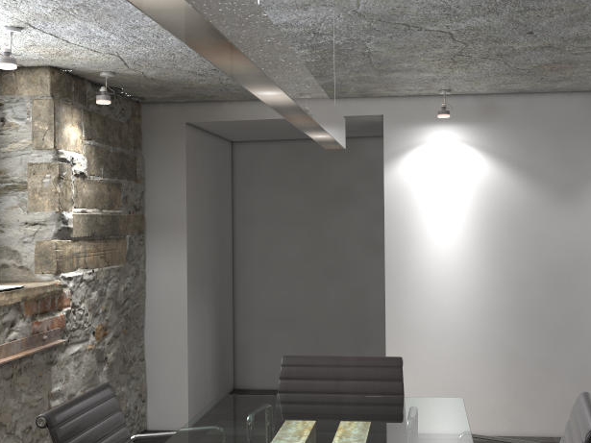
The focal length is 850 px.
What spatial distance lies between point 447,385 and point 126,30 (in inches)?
121

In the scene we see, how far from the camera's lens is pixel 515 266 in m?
5.29

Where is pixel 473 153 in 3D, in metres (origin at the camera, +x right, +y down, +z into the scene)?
(1.12, -0.43, 5.33)

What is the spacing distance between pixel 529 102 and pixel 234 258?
2.78 m

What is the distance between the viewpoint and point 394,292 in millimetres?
5406

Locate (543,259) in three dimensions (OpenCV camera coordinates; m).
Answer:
(1.55, 0.24, 5.27)

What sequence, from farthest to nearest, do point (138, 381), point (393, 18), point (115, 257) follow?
point (138, 381) → point (115, 257) → point (393, 18)

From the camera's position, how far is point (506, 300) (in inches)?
209

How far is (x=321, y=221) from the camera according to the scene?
6.84 meters

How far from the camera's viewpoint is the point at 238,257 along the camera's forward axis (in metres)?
6.94

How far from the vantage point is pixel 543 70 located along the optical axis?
4495 mm

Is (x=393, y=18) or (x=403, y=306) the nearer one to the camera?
(x=393, y=18)

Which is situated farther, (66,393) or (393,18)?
(66,393)

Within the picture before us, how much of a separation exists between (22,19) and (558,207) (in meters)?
3.38

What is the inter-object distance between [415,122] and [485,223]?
776mm

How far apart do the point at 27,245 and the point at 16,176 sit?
352 millimetres

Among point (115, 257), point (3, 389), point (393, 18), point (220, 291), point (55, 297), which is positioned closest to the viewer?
point (393, 18)

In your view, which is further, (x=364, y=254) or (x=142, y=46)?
(x=364, y=254)

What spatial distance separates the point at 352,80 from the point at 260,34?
3.35 meters

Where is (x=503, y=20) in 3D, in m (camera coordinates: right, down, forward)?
(0.82, -0.80, 3.35)

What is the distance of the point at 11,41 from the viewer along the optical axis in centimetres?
346

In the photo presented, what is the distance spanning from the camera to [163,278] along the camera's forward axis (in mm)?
5625

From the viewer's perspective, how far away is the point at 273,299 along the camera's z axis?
6903 mm
